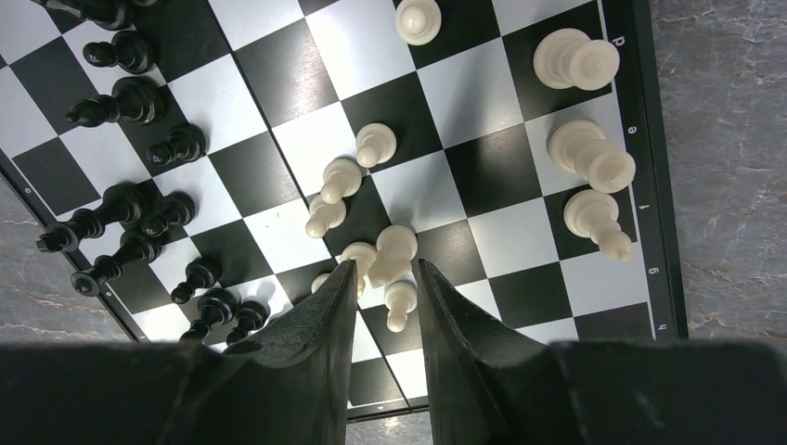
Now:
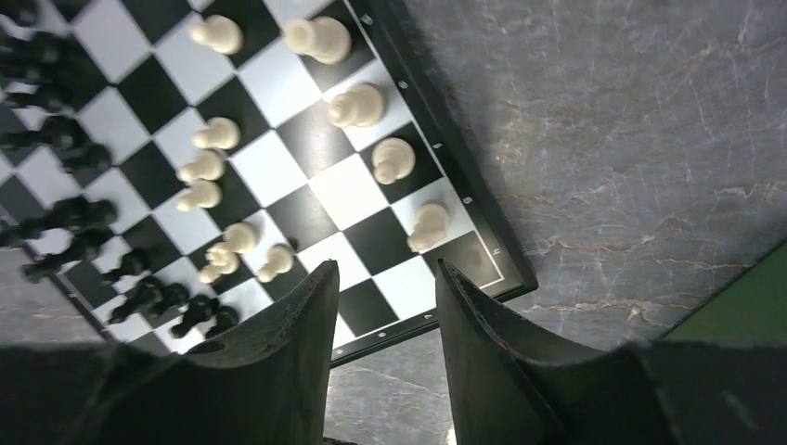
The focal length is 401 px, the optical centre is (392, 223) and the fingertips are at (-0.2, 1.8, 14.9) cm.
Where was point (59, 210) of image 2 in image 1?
[118, 199]
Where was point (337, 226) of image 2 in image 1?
[485, 273]
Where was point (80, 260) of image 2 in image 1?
[135, 263]
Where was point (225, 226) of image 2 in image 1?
[340, 249]
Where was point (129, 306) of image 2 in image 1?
[199, 327]
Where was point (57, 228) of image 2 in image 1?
[114, 222]
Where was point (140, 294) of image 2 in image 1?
[209, 313]
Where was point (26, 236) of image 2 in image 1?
[82, 236]
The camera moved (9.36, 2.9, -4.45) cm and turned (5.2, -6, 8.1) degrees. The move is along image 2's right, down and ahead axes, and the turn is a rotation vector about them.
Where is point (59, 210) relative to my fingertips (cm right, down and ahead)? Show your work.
Match in image 1: (118, 199)
Lens distortion: small
Corrected for the turn = (118, 199) rotated by (-5.2, 6, -8.1) degrees = (177, 269)
Shift in x = 177 - 59 = 118 px
Pixels from centre = 177 - 392 = -215 px
Depth = (focal length * move right - pixels from centre * move ahead) / shift = (401 * 9.36 - (-215) * (-4.45)) / 118 = (3753.36 - 956.75) / 118 = 2796.61 / 118 = 23.7 cm
Right of the camera ~ -19.9 cm
Down from the camera ~ -0.7 cm
Offset = (right, down, depth) - fingertips = (-19.9, -0.7, 23.7) - (-0.2, 1.8, 14.9) = (-19.7, -2.5, 8.8) cm
Would the fingertips close on that exact spot? no
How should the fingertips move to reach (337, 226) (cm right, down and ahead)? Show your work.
Match in image 1: (485, 273)
Lens distortion: small
Corrected for the turn = (485, 273) rotated by (-5.2, 6, -8.1) degrees = (541, 295)
Shift in x = 541 - 337 = 204 px
Pixels from centre = 541 - 392 = 149 px
Depth = (focal length * move right - pixels from centre * move ahead) / shift = (401 * 9.36 - 149 * (-4.45)) / 204 = (3753.36 - (-663.05)) / 204 = 4416.41 / 204 = 21.6 cm
Right of the camera = (x - centre x) * depth / focal length = (337 - 392) * 21.6 / 401 = -3.0 cm
Down from the camera = (y - centre y) * depth / focal length = (226 - 223) * 21.6 / 401 = 0.2 cm
Offset = (right, down, depth) - fingertips = (-3.0, 0.2, 21.6) - (-0.2, 1.8, 14.9) = (-2.8, -1.6, 6.7) cm
Would the fingertips close on that exact spot? no
